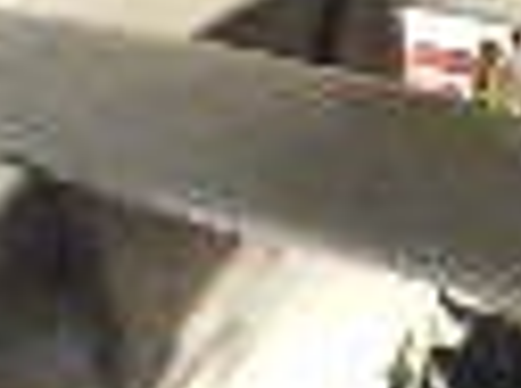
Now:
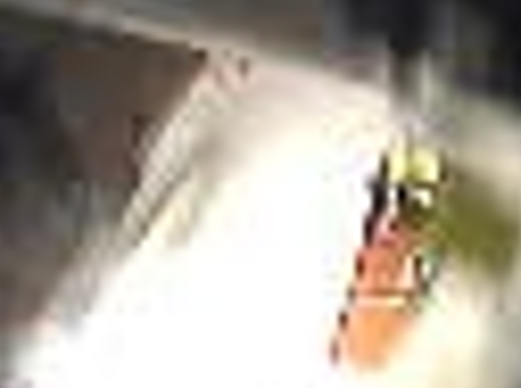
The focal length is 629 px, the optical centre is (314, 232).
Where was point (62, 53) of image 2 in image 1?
[115, 234]
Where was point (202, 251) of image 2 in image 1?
out of view
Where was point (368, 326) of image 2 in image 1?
out of view
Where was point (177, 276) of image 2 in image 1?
out of view
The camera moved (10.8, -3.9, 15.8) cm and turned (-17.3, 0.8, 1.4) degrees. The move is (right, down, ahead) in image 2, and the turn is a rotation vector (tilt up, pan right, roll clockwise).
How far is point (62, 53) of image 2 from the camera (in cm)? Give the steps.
Match in image 1: (115, 234)
Lens distortion: too large to triangulate
Depth by eye ~ 243.6 cm
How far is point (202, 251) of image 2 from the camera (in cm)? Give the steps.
Match in image 1: out of view, so can't triangulate
Depth by eye ~ 572.3 cm
